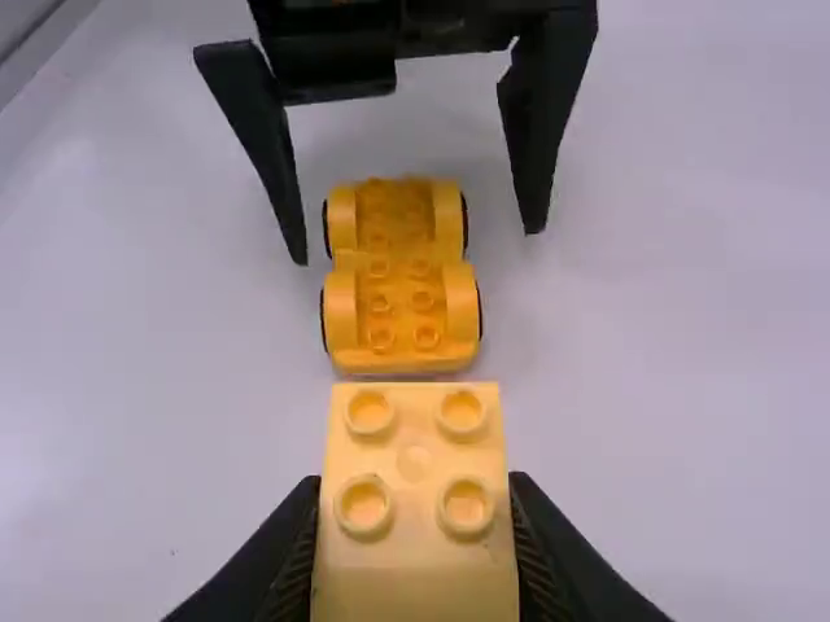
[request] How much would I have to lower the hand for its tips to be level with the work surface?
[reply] 82 mm
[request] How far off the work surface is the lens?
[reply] 180 mm
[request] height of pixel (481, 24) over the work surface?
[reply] 88 mm
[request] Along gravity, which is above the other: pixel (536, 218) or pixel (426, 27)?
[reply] pixel (426, 27)
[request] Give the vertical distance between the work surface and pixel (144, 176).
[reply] 0 mm
